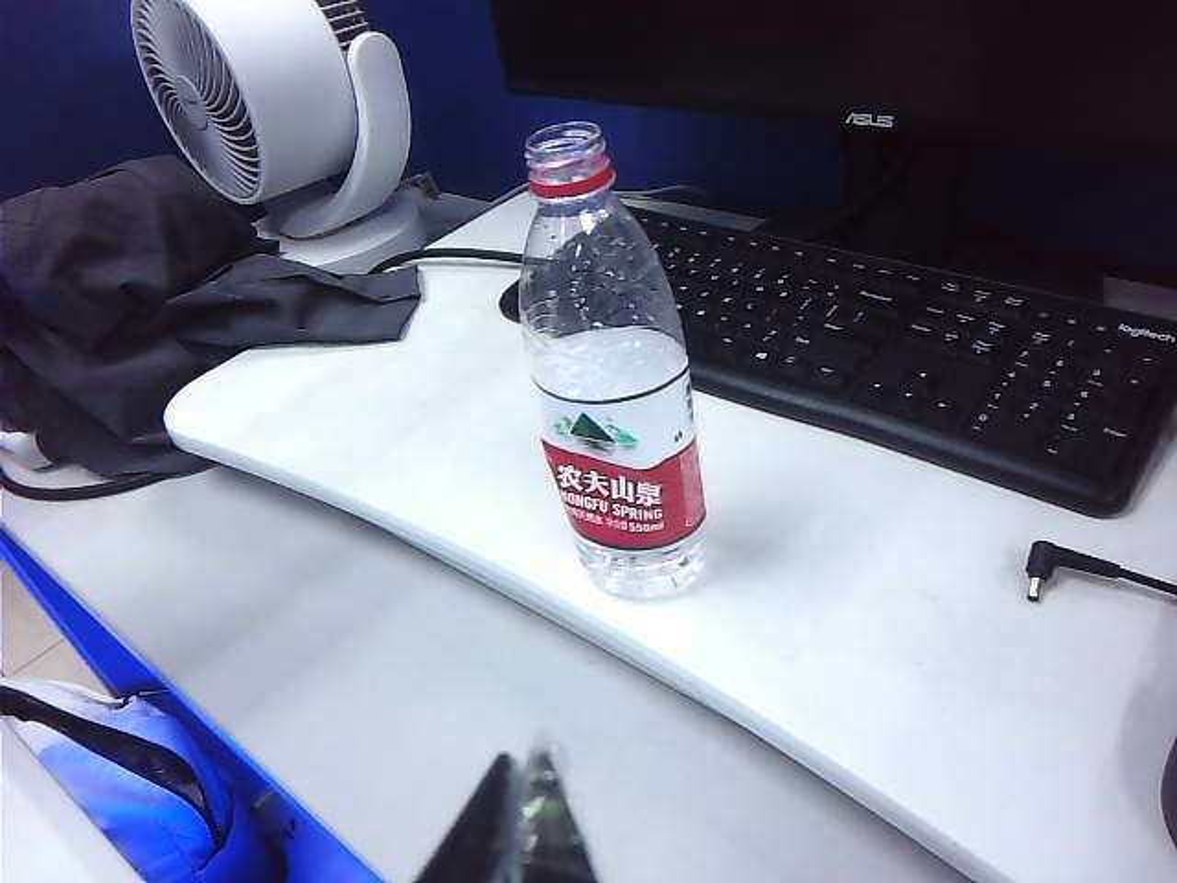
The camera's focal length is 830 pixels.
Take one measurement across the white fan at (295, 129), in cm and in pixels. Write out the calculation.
Real span ≈ 22.3 cm
Edges: (176, 142), (409, 118)
Span in the image = √((409 − 176)² + (142 − 118)²) = 234 px
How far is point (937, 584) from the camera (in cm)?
40.7
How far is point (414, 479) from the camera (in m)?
0.52
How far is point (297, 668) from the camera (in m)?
0.47
